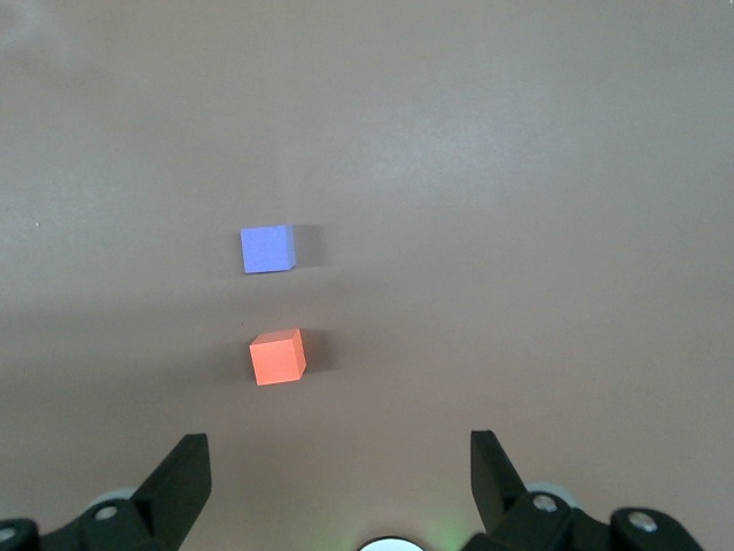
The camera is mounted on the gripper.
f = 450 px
- camera to point 228,305 distance pls
[centimetres] No need to be exact. Format: JSON
- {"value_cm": 68}
- camera to point 37,33 distance pls
[centimetres] No need to be exact. Format: JSON
- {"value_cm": 62}
- camera to point 514,509 distance pls
[centimetres] No need to be exact. Format: JSON
- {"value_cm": 11}
